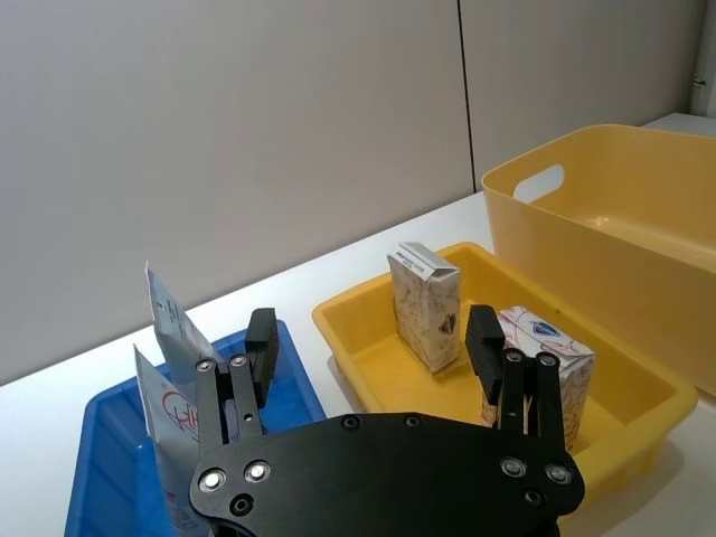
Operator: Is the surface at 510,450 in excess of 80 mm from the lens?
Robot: Yes
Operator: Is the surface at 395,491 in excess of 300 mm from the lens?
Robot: No
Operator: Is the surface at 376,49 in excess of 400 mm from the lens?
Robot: Yes
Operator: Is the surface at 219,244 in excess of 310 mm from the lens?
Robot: Yes
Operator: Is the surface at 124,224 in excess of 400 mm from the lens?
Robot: Yes
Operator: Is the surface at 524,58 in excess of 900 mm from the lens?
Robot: No
